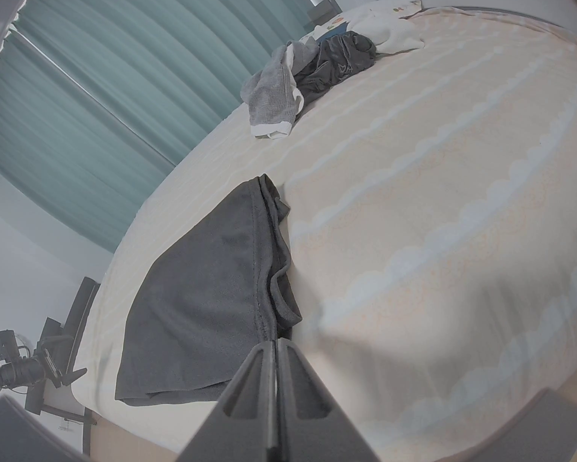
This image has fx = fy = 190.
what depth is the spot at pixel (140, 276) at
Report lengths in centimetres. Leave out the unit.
39.5

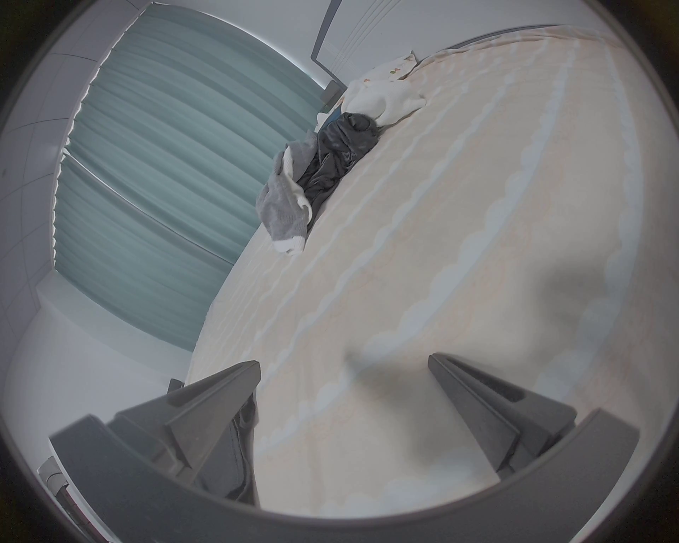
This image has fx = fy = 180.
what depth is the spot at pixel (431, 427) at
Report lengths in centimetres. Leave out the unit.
6.3

